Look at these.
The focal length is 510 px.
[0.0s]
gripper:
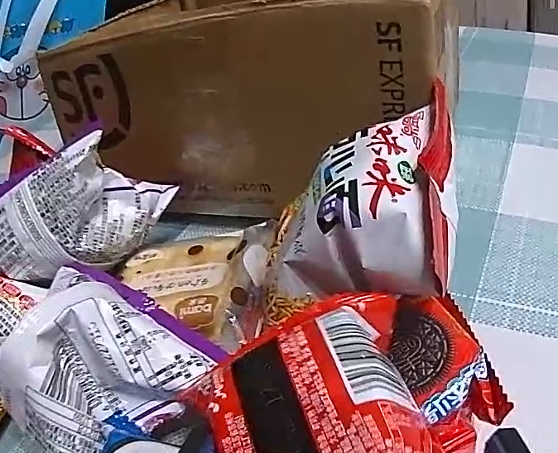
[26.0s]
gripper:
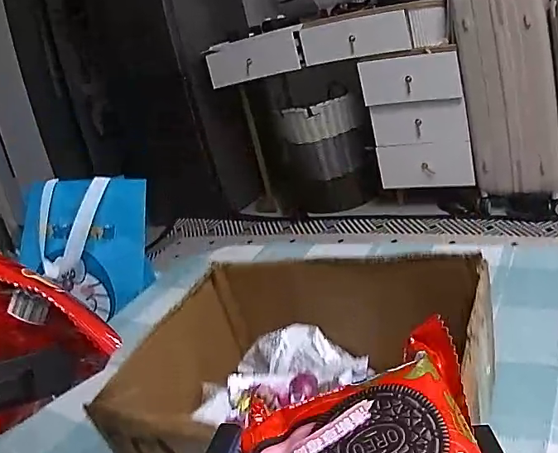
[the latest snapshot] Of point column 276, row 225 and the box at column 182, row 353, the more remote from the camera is point column 276, row 225.
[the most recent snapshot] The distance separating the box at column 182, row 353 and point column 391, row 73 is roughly 66.3 inches.
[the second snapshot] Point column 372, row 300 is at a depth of 13.8 inches.
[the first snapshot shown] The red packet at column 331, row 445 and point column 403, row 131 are 4.5 inches apart.
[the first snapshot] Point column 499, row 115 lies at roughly 13.2 inches from the camera.
